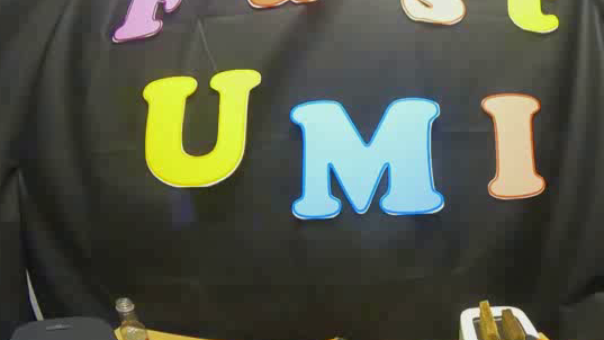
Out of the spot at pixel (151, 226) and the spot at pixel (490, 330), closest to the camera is the spot at pixel (490, 330).
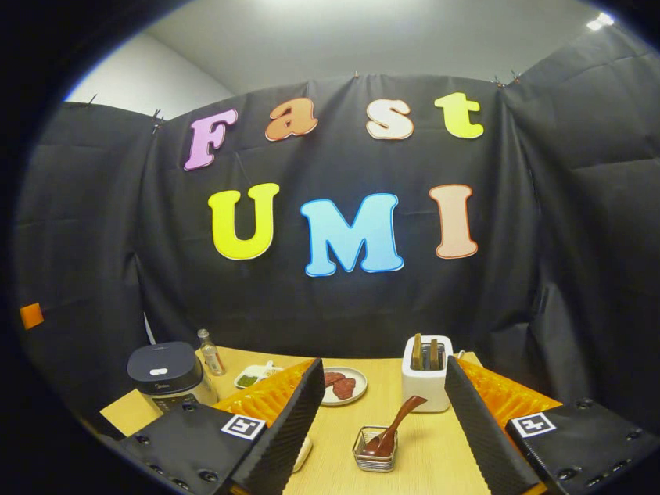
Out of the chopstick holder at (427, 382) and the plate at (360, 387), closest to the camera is the chopstick holder.
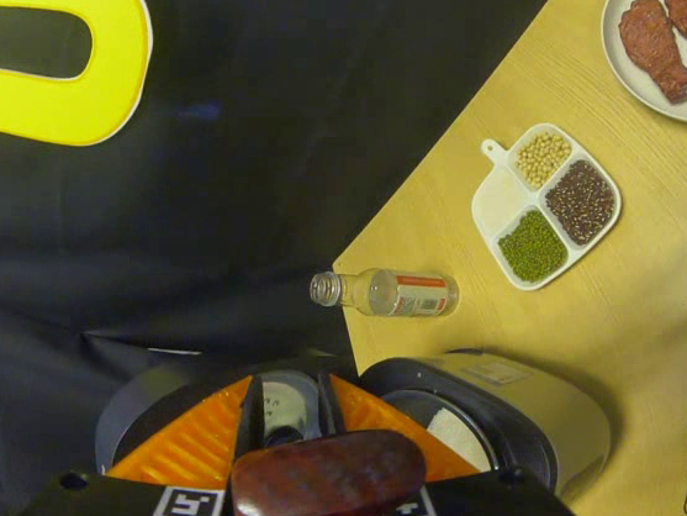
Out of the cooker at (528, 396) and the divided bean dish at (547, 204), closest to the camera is the cooker.
